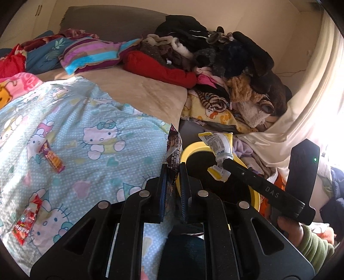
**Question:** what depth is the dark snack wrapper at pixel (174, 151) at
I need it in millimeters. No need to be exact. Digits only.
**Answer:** 127

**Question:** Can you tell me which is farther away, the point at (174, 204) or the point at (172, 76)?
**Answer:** point at (172, 76)

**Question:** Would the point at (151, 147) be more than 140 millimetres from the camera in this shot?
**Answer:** Yep

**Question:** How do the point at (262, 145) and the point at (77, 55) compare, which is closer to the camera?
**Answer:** point at (77, 55)

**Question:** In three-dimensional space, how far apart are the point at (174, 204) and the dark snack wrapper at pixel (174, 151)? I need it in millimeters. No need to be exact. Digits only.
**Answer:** 192

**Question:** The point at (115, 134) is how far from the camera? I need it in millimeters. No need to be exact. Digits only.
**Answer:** 304

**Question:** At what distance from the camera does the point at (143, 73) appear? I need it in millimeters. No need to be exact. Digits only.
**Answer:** 730

